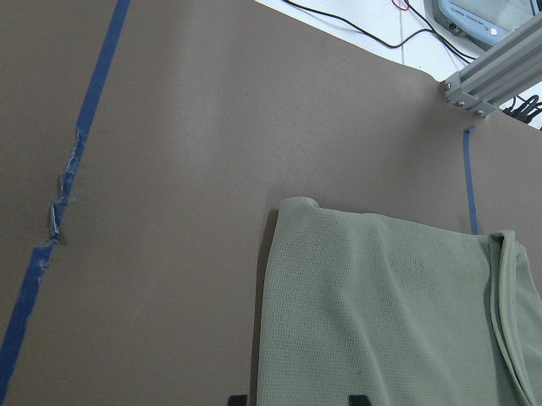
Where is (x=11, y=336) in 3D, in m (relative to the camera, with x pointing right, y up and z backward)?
(-0.153, -0.077, -0.230)

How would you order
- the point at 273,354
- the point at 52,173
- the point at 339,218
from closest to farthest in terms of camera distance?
the point at 52,173 < the point at 273,354 < the point at 339,218

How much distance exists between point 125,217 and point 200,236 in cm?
5.5

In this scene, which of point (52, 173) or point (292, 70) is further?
point (292, 70)

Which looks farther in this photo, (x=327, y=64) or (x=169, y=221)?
(x=327, y=64)

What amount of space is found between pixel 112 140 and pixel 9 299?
125 millimetres

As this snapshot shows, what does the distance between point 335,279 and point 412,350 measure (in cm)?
9.3

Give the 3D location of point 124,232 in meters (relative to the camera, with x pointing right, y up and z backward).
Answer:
(-0.103, -0.019, -0.276)

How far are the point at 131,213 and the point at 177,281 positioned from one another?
0.192 ft

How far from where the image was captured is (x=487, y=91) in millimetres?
452

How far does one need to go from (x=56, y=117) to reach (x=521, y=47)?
430 mm

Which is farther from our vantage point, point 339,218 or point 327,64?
point 327,64

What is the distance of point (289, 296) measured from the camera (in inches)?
12.24

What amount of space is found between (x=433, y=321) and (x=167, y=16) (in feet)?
1.21

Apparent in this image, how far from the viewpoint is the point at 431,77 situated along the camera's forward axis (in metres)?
0.48

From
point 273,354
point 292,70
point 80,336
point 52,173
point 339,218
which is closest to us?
point 80,336

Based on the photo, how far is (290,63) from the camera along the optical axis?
1.295ft

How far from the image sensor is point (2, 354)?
22.6 centimetres

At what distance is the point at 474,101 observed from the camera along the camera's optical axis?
468 mm

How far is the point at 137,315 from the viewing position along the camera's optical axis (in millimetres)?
262

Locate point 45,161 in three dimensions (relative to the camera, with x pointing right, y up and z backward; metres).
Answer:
(-0.155, 0.030, -0.269)

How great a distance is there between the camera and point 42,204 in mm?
260

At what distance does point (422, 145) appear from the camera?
43.7cm
